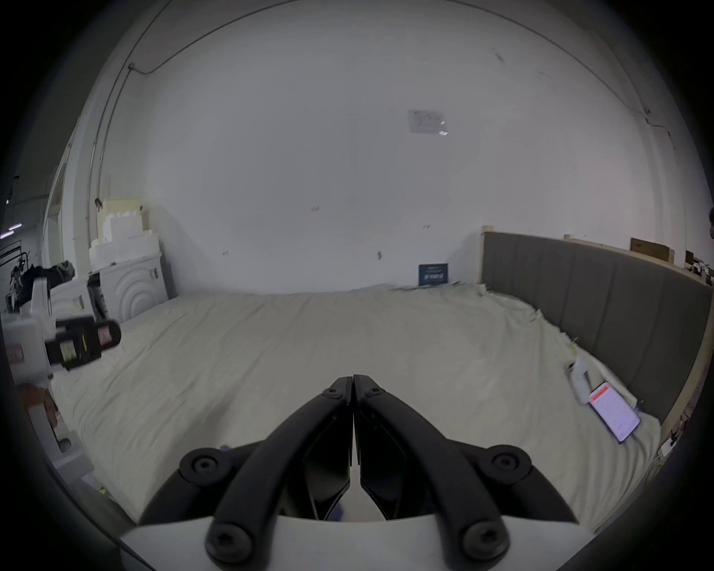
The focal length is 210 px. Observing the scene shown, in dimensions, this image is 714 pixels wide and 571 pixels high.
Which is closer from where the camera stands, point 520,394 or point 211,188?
point 520,394

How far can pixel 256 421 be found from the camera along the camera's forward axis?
328 mm

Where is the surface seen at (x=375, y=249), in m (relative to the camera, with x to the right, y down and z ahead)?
(0.102, -0.202, 1.162)

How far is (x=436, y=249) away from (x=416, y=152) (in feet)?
1.85

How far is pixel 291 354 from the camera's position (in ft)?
1.83

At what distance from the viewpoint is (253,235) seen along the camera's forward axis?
45.92 inches

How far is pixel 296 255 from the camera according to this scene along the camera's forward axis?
1.19 meters

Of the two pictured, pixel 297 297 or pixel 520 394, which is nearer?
pixel 520 394

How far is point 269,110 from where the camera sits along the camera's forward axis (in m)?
0.94

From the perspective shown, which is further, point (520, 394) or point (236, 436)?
point (520, 394)

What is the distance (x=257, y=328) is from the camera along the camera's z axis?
711 millimetres

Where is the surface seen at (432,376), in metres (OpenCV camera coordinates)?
(0.172, 0.206, 0.437)

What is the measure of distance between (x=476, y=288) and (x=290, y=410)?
94.9 centimetres

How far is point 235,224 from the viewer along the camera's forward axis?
1151mm

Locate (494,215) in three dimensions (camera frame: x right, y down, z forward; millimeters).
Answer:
(831, -427, 1063)

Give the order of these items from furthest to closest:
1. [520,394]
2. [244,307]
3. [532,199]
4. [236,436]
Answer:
[532,199], [244,307], [520,394], [236,436]

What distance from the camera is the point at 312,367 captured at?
1.639ft

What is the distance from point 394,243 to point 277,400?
97.3 centimetres

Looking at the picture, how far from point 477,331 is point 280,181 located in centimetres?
120.8

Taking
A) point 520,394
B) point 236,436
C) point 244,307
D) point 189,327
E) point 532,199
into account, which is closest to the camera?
point 236,436

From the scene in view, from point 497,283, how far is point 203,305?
154.4 centimetres

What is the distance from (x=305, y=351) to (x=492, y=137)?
60.00 inches

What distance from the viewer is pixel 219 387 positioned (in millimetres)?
405
